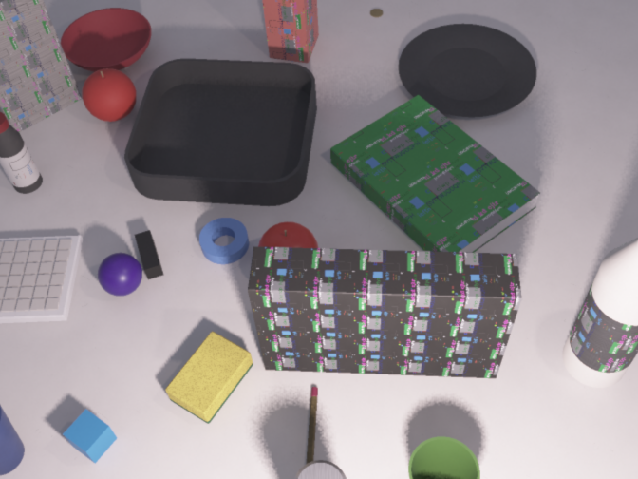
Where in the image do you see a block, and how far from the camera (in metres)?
(149, 255), 1.030 metres

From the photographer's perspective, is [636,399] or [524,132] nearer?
[636,399]

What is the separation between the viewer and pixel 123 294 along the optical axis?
998 millimetres

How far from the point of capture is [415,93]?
1201 millimetres

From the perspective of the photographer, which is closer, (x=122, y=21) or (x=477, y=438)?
(x=477, y=438)

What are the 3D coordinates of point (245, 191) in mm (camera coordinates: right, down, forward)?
(-103, -67, 1078)

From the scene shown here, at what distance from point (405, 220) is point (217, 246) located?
0.838ft

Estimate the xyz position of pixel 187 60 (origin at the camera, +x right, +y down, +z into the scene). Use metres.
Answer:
(-0.206, -0.281, 1.214)

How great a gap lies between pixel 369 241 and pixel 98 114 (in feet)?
1.519

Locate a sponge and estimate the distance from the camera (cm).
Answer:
(210, 376), 91.4 cm

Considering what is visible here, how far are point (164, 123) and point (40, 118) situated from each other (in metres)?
0.198

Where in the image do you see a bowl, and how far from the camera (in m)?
(106, 39), 1.324 m

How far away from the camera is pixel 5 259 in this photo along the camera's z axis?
104.4 cm

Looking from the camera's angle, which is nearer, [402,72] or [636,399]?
[636,399]

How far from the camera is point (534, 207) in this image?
1.077 meters

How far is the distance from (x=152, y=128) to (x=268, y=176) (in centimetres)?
21.0

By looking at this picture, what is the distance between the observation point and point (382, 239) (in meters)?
1.057

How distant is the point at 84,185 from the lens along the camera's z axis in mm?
1138

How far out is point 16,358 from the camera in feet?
3.198

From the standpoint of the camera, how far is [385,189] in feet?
3.501
